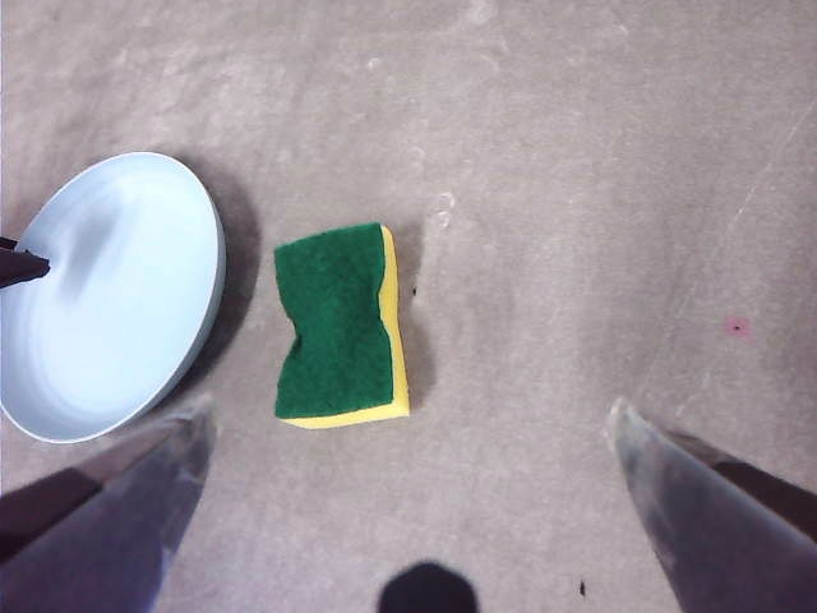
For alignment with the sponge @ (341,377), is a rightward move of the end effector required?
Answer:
nope
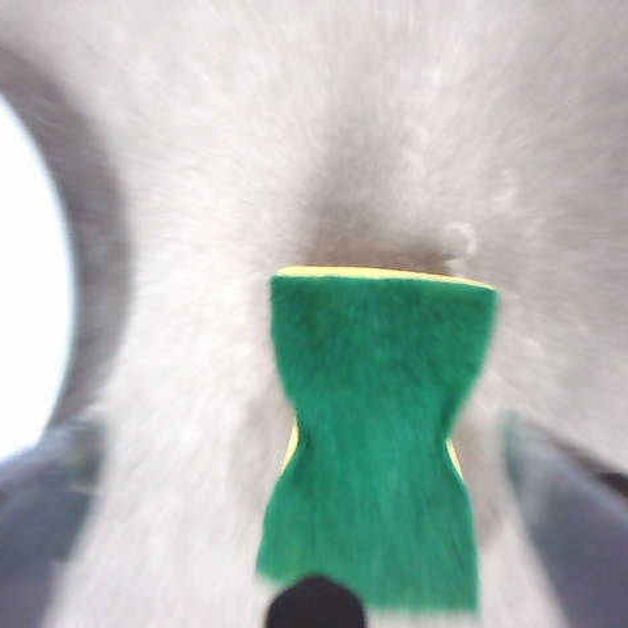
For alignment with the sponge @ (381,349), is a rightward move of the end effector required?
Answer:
yep
